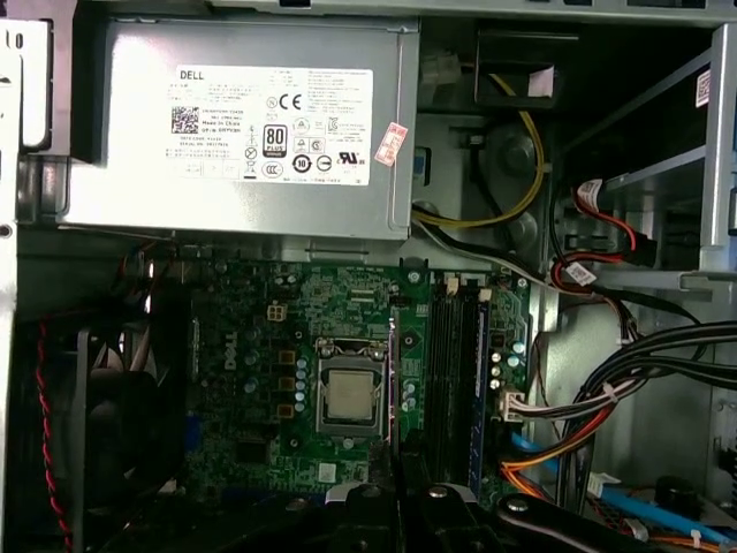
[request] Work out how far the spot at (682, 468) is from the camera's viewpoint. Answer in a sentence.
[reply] Judging by eye, the spot at (682, 468) is 32.5 cm from the camera.
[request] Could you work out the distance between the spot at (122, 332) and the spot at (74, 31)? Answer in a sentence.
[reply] Going straight from the spot at (122, 332) to the spot at (74, 31) covers 12.6 cm.
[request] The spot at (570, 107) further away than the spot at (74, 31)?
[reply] yes
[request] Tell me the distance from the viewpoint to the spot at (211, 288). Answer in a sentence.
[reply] The camera sees the spot at (211, 288) at a depth of 31.0 cm.
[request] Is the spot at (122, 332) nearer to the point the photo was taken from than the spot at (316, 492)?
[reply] yes
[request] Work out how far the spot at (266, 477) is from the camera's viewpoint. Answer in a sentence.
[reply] The camera sees the spot at (266, 477) at a depth of 31.4 cm.
